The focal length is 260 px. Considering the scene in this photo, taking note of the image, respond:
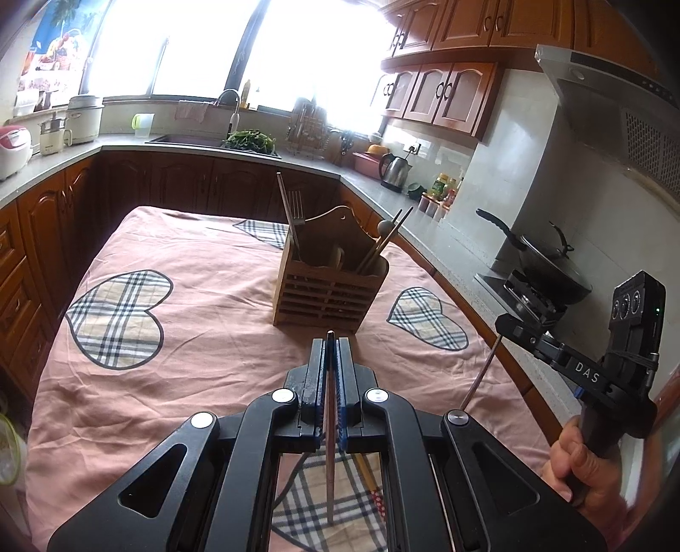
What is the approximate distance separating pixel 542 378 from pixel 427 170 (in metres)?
1.450

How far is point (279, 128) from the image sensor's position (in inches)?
63.61

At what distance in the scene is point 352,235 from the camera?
393 mm

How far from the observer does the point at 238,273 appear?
0.461 m

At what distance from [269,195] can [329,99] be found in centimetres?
109.5

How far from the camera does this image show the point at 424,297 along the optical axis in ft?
1.934

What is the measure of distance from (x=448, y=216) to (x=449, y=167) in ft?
1.578

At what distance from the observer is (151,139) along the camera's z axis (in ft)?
3.710

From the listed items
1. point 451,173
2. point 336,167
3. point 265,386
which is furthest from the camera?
point 336,167

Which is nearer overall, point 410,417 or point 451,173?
point 410,417

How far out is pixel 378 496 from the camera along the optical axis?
8.13 inches

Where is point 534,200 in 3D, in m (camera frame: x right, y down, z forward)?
(0.761, -0.286, 0.707)

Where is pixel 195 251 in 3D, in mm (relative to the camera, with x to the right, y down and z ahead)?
(-261, -55, 474)

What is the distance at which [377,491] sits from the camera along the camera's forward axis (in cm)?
21.1

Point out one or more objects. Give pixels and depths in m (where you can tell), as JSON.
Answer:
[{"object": "metal chopstick", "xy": [330, 459]}, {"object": "wok", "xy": [548, 263], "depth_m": 0.538}, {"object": "table", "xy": [191, 340], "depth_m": 0.305}, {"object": "kettle", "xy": [394, 171], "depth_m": 1.514}, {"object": "fork", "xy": [296, 212], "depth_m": 0.366}, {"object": "wooden utensil holder", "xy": [327, 293], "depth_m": 0.372}]

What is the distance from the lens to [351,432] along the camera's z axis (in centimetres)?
6.3

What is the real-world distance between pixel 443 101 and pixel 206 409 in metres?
1.471

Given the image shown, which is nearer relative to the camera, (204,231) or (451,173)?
(204,231)
